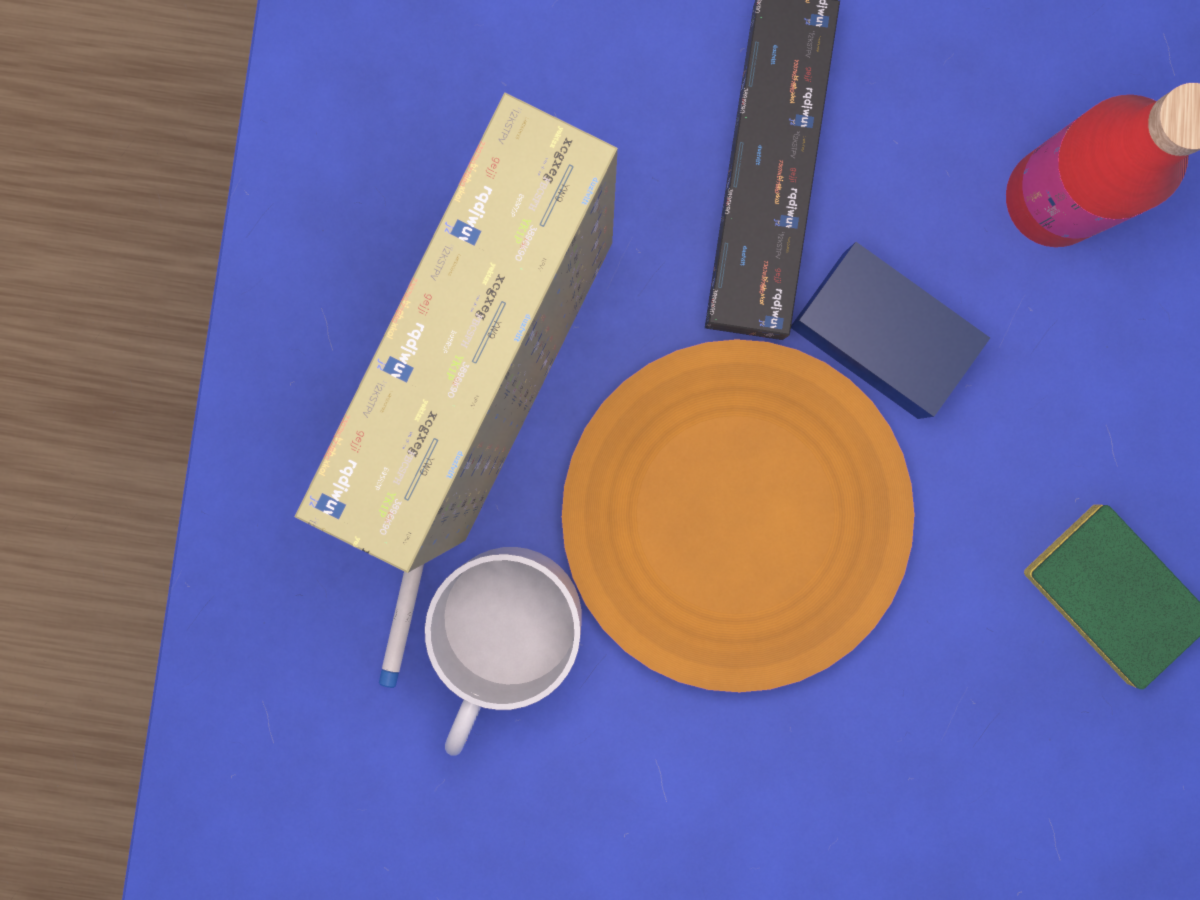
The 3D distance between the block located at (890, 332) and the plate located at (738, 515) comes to 0.139 meters.
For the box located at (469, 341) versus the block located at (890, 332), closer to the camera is the box.
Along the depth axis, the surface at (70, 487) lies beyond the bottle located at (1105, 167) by 1.103 meters.
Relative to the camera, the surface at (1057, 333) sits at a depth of 1.002 meters.
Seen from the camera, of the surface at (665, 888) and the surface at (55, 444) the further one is the surface at (55, 444).
